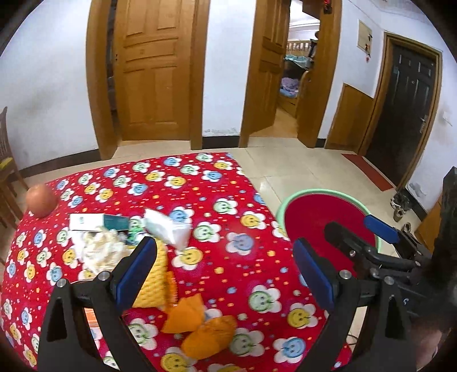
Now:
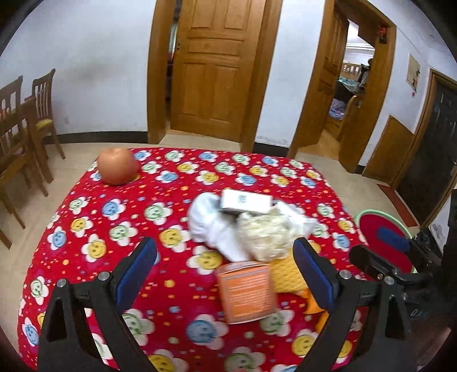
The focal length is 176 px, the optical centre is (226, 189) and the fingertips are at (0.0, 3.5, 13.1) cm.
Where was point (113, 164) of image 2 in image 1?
[35, 201]
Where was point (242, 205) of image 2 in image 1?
[82, 225]
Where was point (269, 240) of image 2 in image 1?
[91, 258]
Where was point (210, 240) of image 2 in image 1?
[79, 257]
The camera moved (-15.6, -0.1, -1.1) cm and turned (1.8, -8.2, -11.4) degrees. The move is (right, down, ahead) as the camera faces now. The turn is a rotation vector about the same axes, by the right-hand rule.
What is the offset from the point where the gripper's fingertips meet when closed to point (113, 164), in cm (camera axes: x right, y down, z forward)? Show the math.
Same point in image 1: (35, 201)
Lens distortion: too large to triangulate
Estimated depth ≈ 24.3 cm
Right of the camera ≈ -18.6 cm
Down from the camera ≈ -4.1 cm
Offset = (right, down, depth) - fingertips = (-18.6, -4.1, 24.3) - (0.0, 3.5, 13.1) = (-18.6, -7.6, 11.2) cm
If I closed now, would that point be between the fingertips? no
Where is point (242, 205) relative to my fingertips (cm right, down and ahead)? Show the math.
Same point in image 1: (82, 225)
Lens distortion: too large to triangulate
Estimated depth ≈ 17.0 cm
Right of the camera = (x - centre x) × depth / focal length = (242 - 226) × 17.0 / 176 = 1.5 cm
Down from the camera = (y - centre y) × depth / focal length = (205 - 189) × 17.0 / 176 = 1.5 cm
Offset = (right, down, depth) - fingertips = (1.5, 1.5, 17.0) - (0.0, 3.5, 13.1) = (1.5, -2.0, 3.9) cm
If I closed now, would that point be between the fingertips? no
